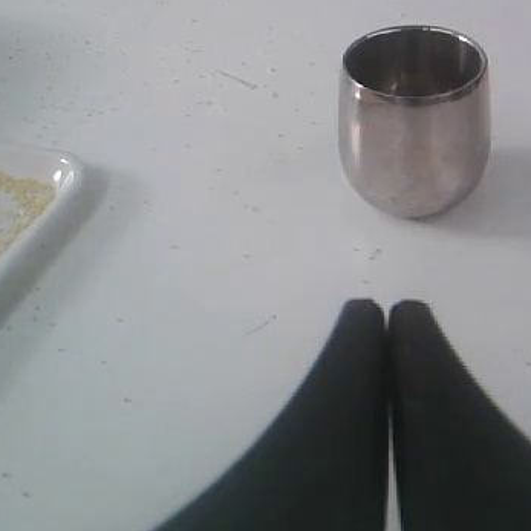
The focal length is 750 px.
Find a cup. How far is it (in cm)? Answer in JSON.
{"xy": [415, 136], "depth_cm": 32.6}
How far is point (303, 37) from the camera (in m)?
0.507
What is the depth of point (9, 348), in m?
0.303
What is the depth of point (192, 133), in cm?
41.9
